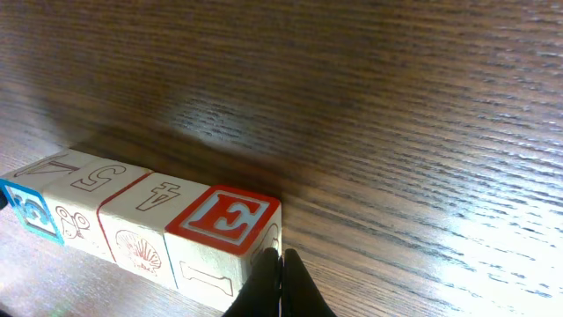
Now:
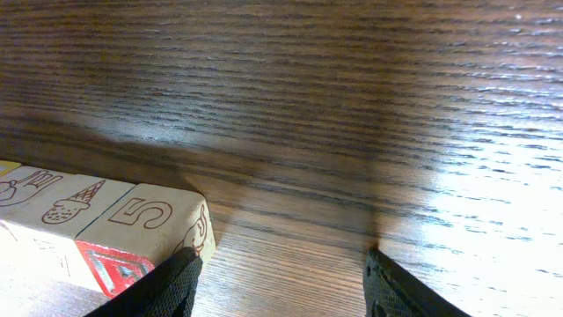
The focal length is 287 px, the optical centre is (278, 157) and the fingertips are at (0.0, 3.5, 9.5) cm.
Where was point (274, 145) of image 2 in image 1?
[323, 173]
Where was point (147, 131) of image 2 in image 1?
[206, 141]
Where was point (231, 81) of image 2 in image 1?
[296, 112]
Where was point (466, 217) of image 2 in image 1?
[491, 265]
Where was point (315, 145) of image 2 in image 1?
[360, 179]
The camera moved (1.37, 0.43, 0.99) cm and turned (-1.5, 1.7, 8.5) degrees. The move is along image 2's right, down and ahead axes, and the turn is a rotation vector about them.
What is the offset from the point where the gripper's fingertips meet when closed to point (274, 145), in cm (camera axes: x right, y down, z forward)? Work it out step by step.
Match in image 1: (323, 173)
Lens distortion: small
Corrected for the turn = (323, 173) rotated by (1.5, -1.7, -8.5) degrees = (316, 159)
Disparity in x = 316 - 274 = 42 px
Pixels from centre = 316 - 278 = 38 px
Depth = (focal length * move right - pixels from centre * move ahead) / disparity = (287 * 1.37 - 38 * 0.99) / 42 = (393.19 - 37.62) / 42 = 355.57 / 42 = 8.5 cm
Right of the camera = (x - centre x) * depth / focal length = (274 - 278) * 8.5 / 287 = -0.1 cm
Down from the camera = (y - centre y) * depth / focal length = (145 - 157) * 8.5 / 287 = -0.4 cm
Offset = (right, down, depth) - fingertips = (-0.1, -0.4, 8.5) - (0.0, 3.5, 9.5) = (-0.1, -3.9, -1.0) cm
If I closed now, would that point be between the fingertips? no
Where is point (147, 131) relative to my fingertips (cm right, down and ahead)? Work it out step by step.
Match in image 1: (206, 141)
Lens distortion: small
Corrected for the turn = (206, 141) rotated by (1.5, -1.7, -8.5) degrees = (195, 145)
Disparity in x = 195 - 147 = 48 px
Pixels from centre = 195 - 278 = -83 px
Depth = (focal length * move right - pixels from centre * move ahead) / disparity = (287 * 1.37 - (-83) * 0.99) / 48 = (393.19 - (-82.17)) / 48 = 475.36 / 48 = 9.9 cm
Right of the camera = (x - centre x) * depth / focal length = (147 - 278) * 9.9 / 287 = -4.5 cm
Down from the camera = (y - centre y) * depth / focal length = (131 - 157) * 9.9 / 287 = -0.9 cm
Offset = (right, down, depth) - fingertips = (-4.5, -0.9, 9.9) - (0.0, 3.5, 9.5) = (-4.5, -4.4, 0.4) cm
If I closed now, would that point be between the fingertips? no
